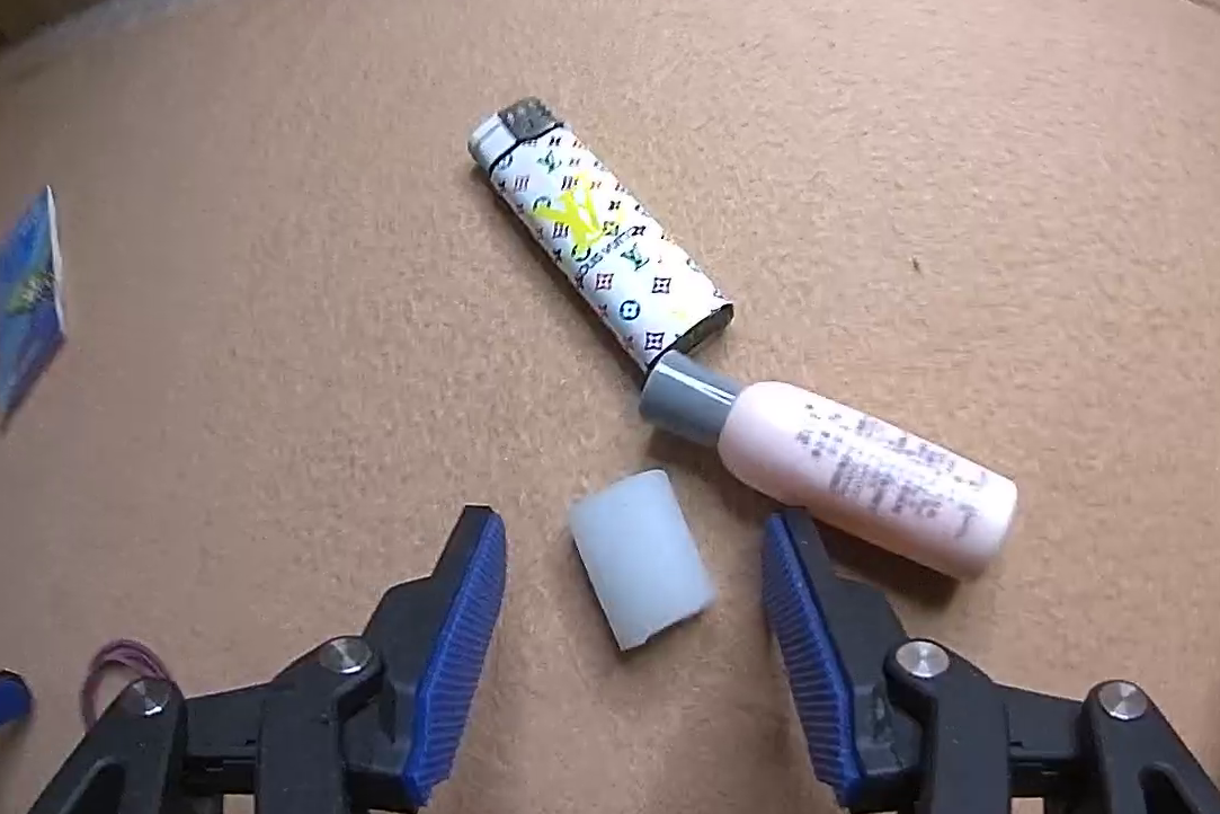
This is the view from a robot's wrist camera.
> If the photo were flipped horizontally, which side would the pink bottle at (x=887, y=486) be on, left or right?
left
> For someone opposite the camera, to bring the small translucent white cap at (x=630, y=531) closer to the pink bottle at (x=887, y=486), should I say move it to your left or right?
left
> Which of the small translucent white cap at (x=630, y=531) or the patterned lighter leaves more empty space between itself and the bottom of the image?
the patterned lighter
